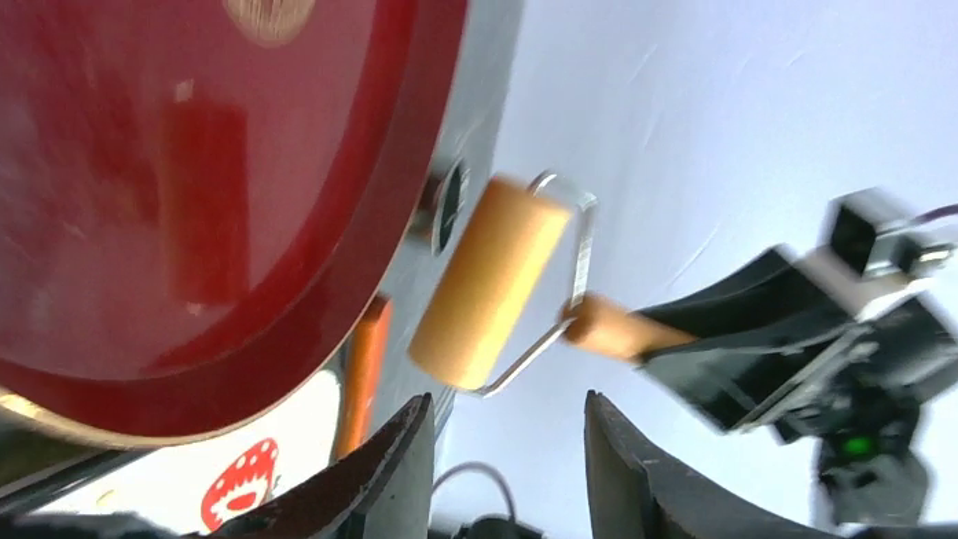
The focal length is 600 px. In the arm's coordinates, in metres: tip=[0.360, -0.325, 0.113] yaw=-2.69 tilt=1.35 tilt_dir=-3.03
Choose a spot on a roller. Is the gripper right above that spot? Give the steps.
Roller: pixel (518, 223)
Where the gripper would land: (147, 320)
Error right in the picture ~ 0.095 m
Error up in the picture ~ -0.074 m (as if seen from straight overhead; perspective puts the point's pixel above the landing spot)
Picture right, in the arm's axes = (cos(yaw), sin(yaw)) = (cos(-2.69), sin(-2.69)) = (-0.900, -0.436)
Picture up, in the arm's axes = (-sin(yaw), cos(yaw)) = (0.436, -0.900)
Move = error right * picture right + error up * picture up = 0.095 * (-0.900, -0.436) + (-0.074) * (0.436, -0.900) = (-0.118, 0.025) m
Target = tip + move = (0.360, -0.325) + (-0.118, 0.025) = (0.242, -0.300) m
Length of the move = sqrt((-0.118)**2 + 0.025**2) = 0.121 m
Lined up (within 0.02 m)? 0.121 >= 0.02, so no
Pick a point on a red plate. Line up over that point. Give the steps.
Red plate: pixel (182, 143)
Where the gripper would land: (147, 320)
Error right in the picture ~ 0.042 m
Error up in the picture ~ 0.021 m
Picture right, in the arm's axes = (cos(yaw), sin(yaw)) = (cos(-2.69), sin(-2.69)) = (-0.900, -0.436)
Picture up, in the arm's axes = (-sin(yaw), cos(yaw)) = (0.436, -0.900)
Move = error right * picture right + error up * picture up = 0.042 * (-0.900, -0.436) + 0.021 * (0.436, -0.900) = (-0.029, -0.037) m
Target = tip + move = (0.360, -0.325) + (-0.029, -0.037) = (0.331, -0.362) m
Length of the move = sqrt((-0.029)**2 + (-0.037)**2) = 0.047 m
Lined up already (within 0.02 m)? 0.047 >= 0.02, so no
